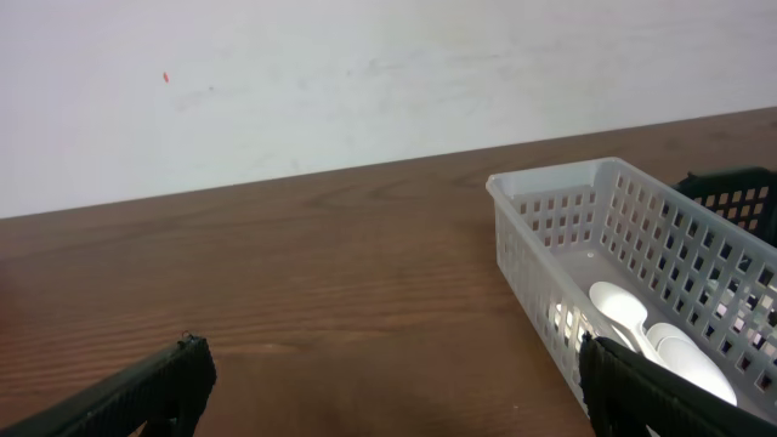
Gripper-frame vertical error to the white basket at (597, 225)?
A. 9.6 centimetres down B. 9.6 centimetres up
A.
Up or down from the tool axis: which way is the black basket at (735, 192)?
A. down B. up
A.
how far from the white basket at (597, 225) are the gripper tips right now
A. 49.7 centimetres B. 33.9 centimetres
B.
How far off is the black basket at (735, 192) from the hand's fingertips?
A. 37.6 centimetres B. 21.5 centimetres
A.
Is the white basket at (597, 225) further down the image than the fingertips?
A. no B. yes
A.
